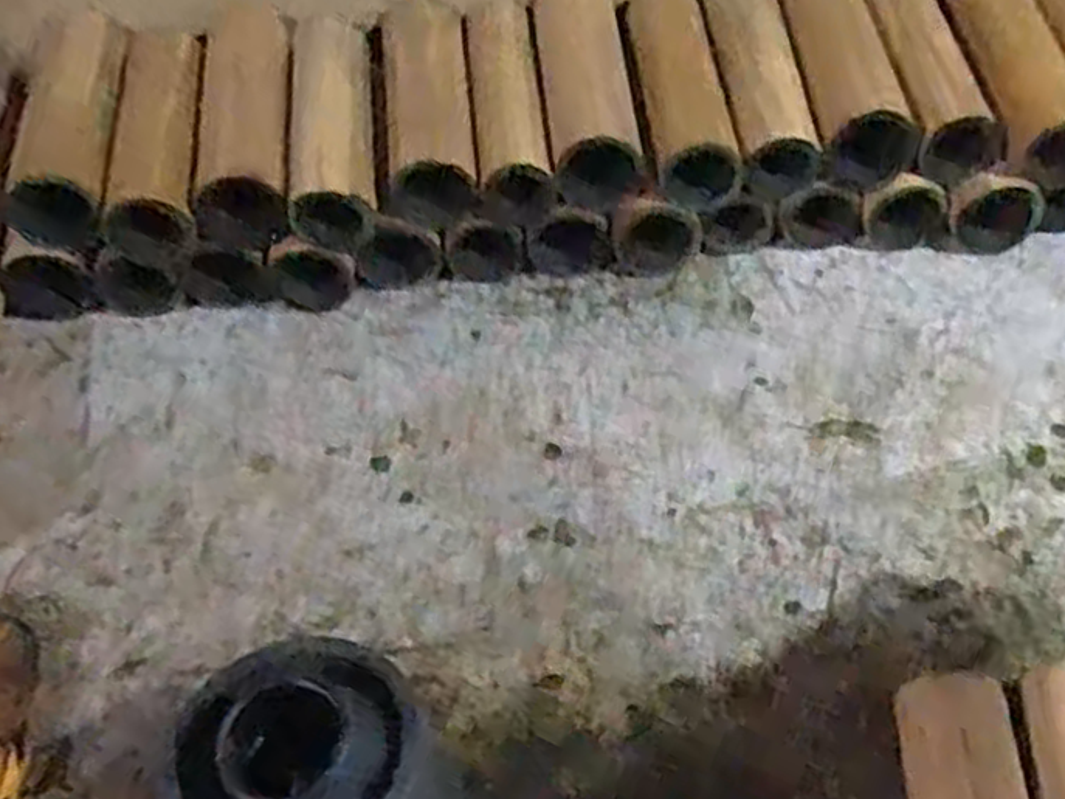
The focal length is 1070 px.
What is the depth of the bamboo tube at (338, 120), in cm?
69.6
